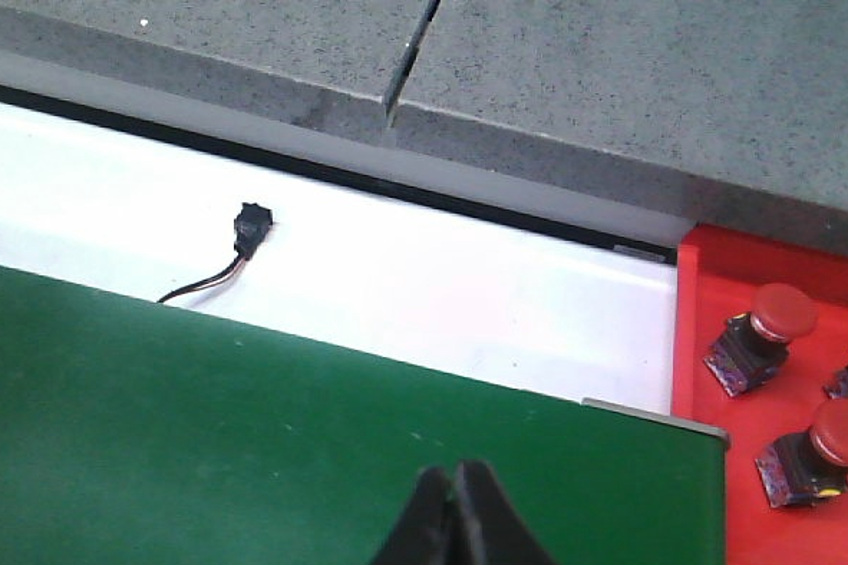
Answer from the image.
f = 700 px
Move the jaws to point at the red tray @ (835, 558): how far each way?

8.6 in to the right; 7.6 in down

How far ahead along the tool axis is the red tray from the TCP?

9.1 in

